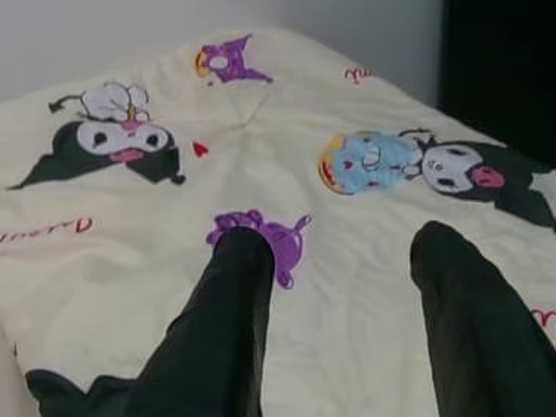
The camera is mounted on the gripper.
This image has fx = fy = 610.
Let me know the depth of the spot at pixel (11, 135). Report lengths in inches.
30.9 inches

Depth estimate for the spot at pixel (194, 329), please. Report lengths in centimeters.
7.7 centimeters

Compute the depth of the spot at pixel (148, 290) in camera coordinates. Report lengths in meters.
0.591 meters

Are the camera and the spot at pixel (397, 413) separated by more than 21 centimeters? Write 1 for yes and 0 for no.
1

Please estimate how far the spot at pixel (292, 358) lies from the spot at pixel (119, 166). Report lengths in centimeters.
34.9 centimeters

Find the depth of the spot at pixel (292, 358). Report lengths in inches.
21.1 inches

